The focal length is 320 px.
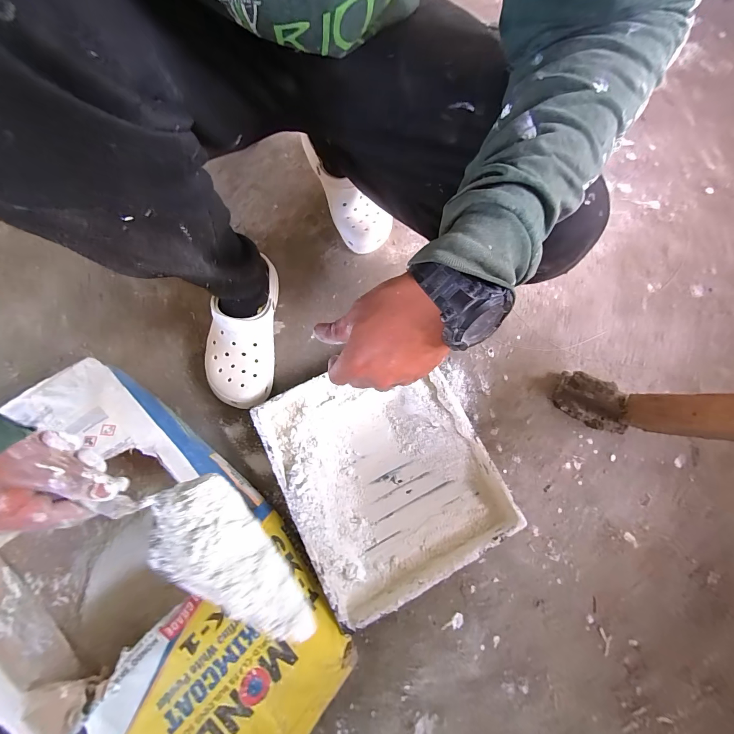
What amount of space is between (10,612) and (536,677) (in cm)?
67.3

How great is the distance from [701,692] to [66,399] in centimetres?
97.6

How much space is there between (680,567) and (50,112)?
33.82 inches

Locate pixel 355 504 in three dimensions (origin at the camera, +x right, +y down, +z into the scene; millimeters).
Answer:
(-18, 213, 501)

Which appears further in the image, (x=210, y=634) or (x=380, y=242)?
(x=380, y=242)

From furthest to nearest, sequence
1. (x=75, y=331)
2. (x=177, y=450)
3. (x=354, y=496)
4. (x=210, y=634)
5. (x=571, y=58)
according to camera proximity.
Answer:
1. (x=75, y=331)
2. (x=354, y=496)
3. (x=177, y=450)
4. (x=210, y=634)
5. (x=571, y=58)

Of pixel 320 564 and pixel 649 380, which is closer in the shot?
pixel 320 564

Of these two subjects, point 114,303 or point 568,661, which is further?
point 114,303

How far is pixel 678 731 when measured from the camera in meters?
0.454

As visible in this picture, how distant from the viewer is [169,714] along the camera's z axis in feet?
1.151

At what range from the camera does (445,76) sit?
29.5 centimetres

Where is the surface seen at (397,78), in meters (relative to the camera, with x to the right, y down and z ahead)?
(0.027, -0.260, 0.291)

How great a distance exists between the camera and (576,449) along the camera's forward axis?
56.7 cm

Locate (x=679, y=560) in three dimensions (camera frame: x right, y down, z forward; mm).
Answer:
(503, 312, 520)

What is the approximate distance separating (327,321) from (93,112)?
463mm

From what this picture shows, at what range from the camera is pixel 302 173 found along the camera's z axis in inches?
27.62

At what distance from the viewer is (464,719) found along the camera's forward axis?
45.2 cm

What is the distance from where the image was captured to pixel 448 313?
205 millimetres

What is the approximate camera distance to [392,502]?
50.5 cm

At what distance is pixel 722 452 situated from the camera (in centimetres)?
58.0

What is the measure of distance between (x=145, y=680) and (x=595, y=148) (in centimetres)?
66.0

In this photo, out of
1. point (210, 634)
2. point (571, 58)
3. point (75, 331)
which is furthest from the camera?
point (75, 331)

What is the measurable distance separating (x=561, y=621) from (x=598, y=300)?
564 millimetres
